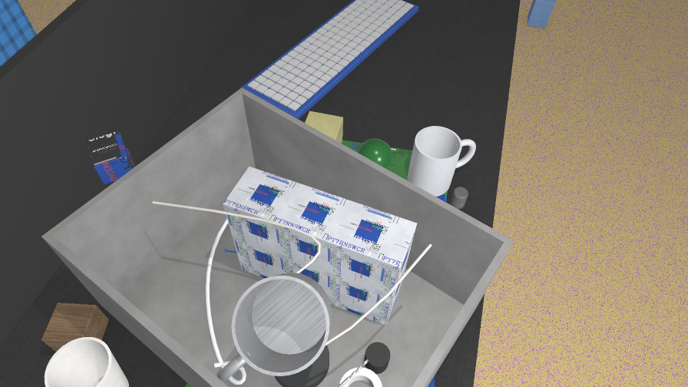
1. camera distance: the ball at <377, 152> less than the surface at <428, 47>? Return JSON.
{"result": true}
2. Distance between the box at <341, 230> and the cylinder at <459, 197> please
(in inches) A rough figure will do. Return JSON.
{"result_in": 11}
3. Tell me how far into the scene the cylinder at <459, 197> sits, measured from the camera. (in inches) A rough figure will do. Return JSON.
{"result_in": 29}
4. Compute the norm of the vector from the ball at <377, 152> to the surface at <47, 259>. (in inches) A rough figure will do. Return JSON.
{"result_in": 24}
